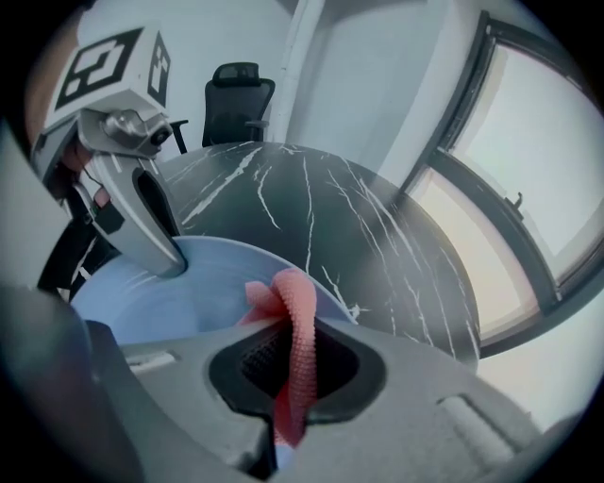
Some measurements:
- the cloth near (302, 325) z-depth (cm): 7.8
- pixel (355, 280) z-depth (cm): 15.4
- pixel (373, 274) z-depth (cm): 16.5
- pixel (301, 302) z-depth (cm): 8.6
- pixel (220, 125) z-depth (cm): 76.4
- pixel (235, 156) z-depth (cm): 31.0
